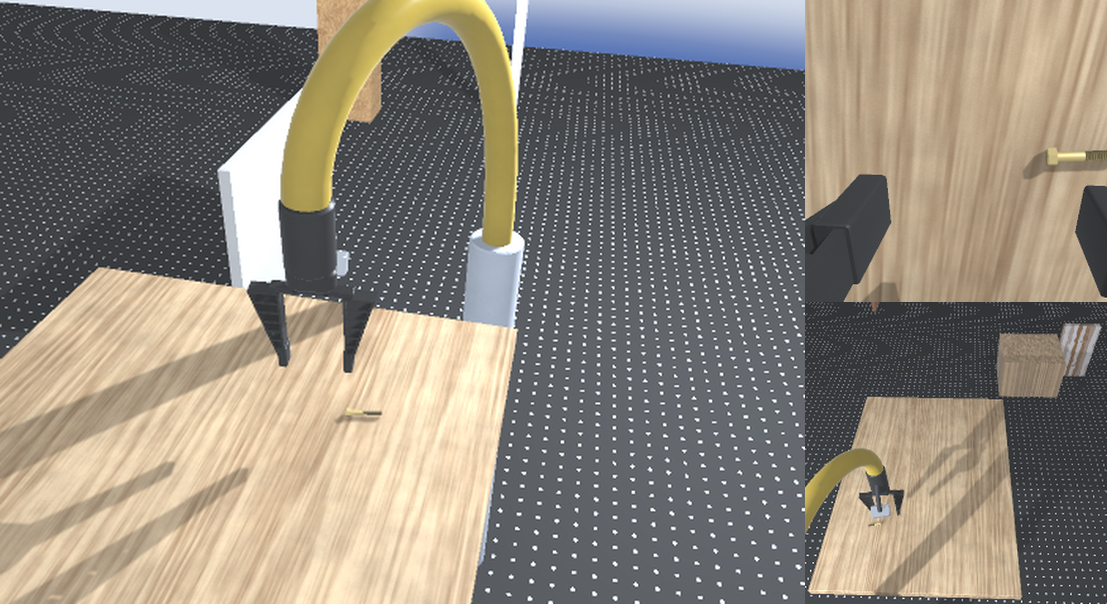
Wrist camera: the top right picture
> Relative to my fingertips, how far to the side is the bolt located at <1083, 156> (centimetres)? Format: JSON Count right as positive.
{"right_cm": 5.3}
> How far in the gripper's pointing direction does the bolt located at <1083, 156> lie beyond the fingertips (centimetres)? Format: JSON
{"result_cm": 6.5}
